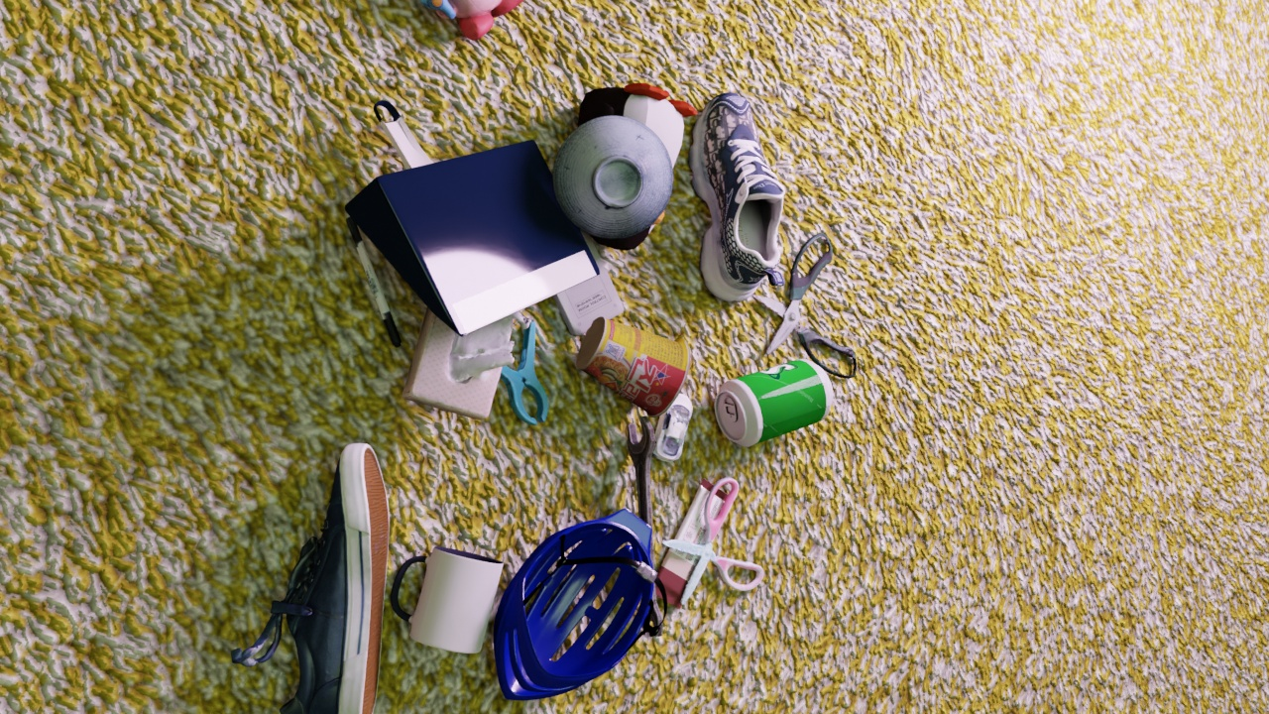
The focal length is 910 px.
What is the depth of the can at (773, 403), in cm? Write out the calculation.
Edges: (716, 420), (830, 382)
Actual span across the view ≈ 15.5 cm
Span in the image = √((830 - 716)² + (420 - 382)²) = 120 px
Distance from the camera = focal length · actual span / span in the image = 910 · 15.5 / 120 = 117.5 cm
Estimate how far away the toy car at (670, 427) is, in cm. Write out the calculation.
Edges: (681, 392), (664, 461)
Actual span across the view ≈ 8.9 cm
Span in the image = √((681 - 664)² + (461 - 392)²) = 71 px
Distance from the camera = focal length · actual span / span in the image = 910 · 8.9 / 71 = 114.1 cm
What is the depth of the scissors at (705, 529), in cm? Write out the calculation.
Edges: (706, 479), (739, 591)
Actual span across the view ≈ 14.9 cm
Span in the image = √((739 - 706)² + (591 - 479)²) = 117 px
Distance from the camera = focal length · actual span / span in the image = 910 · 14.9 / 117 = 115.9 cm
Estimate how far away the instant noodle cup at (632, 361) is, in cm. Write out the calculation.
Edges: (587, 330), (679, 390)
Actual span across the view ≈ 13.1 cm
Span in the image = √((679 - 587)² + (390 - 330)²) = 110 px
Distance from the camera = focal length · actual span / span in the image = 910 · 13.1 / 110 = 108.4 cm
